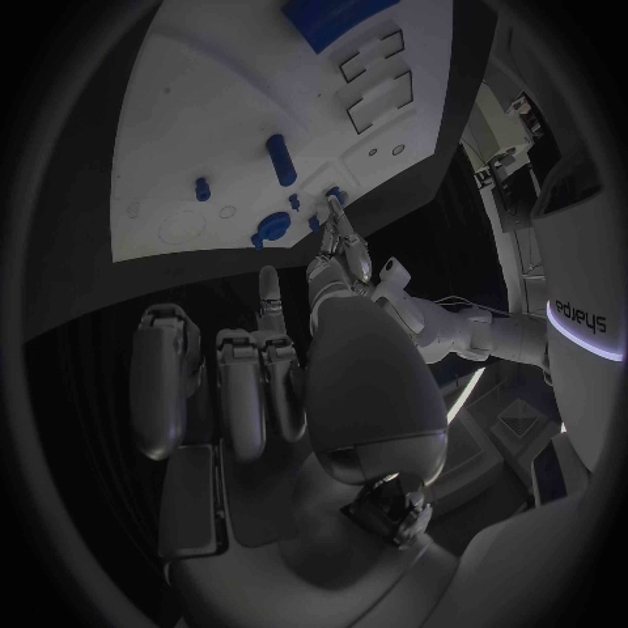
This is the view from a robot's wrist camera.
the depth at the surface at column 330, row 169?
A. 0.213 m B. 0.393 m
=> A
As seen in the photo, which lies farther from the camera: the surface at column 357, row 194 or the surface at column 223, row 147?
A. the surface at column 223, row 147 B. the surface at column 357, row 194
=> B
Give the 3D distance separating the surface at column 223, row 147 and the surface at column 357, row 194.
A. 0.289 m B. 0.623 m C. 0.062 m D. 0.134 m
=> A
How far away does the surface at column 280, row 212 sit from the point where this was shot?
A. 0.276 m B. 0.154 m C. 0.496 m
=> A
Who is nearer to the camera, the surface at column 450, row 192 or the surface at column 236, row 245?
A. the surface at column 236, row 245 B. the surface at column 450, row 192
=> A
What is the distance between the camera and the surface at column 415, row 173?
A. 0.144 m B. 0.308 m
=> B
